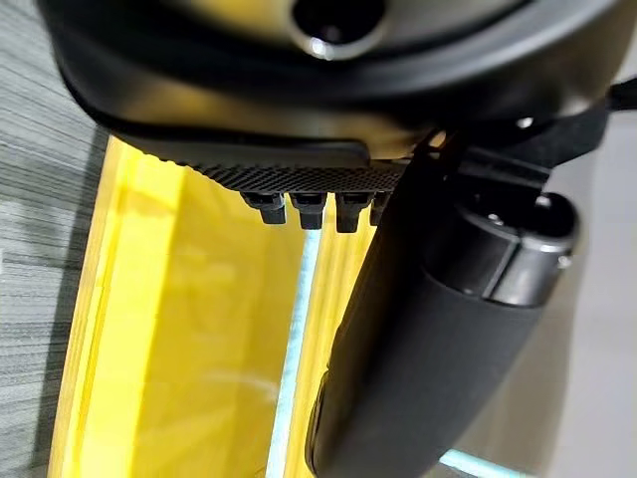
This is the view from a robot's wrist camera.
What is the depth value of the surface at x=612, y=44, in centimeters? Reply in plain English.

The distance from the camera to the surface at x=612, y=44 is 4.1 cm.

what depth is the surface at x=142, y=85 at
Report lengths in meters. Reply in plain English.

In this image, the depth of the surface at x=142, y=85 is roughly 0.047 m.

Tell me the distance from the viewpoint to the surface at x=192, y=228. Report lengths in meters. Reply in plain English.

From where the picture was taken, the surface at x=192, y=228 is about 0.495 m away.

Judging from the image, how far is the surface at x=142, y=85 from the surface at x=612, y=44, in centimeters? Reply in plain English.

The 3D distance between the surface at x=142, y=85 and the surface at x=612, y=44 comes to 6.9 cm.

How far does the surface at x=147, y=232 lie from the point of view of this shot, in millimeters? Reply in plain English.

The surface at x=147, y=232 appears at a camera distance of 439 mm.

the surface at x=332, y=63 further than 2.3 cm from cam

yes

